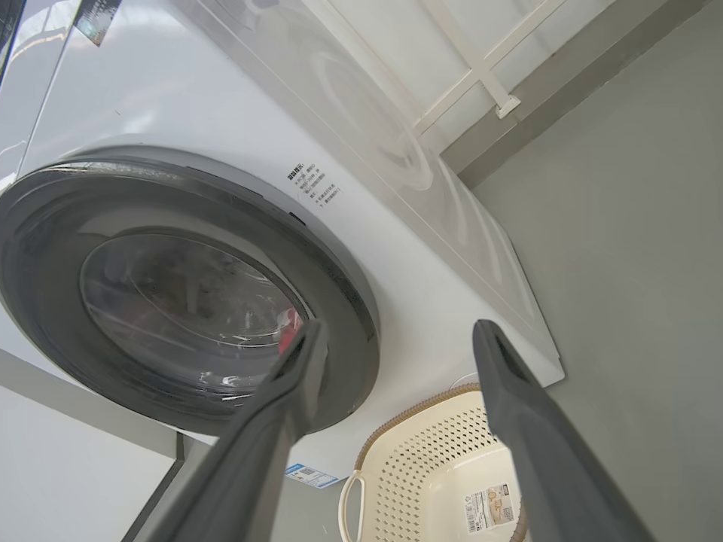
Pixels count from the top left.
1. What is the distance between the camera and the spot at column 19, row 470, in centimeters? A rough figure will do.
139 centimeters
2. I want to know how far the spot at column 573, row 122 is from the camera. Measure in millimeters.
948 millimeters
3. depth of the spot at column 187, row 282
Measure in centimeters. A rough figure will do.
56 centimeters
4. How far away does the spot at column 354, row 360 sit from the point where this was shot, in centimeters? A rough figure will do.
46 centimeters
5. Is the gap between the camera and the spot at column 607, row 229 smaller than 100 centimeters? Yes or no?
yes
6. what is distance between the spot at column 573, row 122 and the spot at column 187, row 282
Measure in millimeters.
1009 millimeters
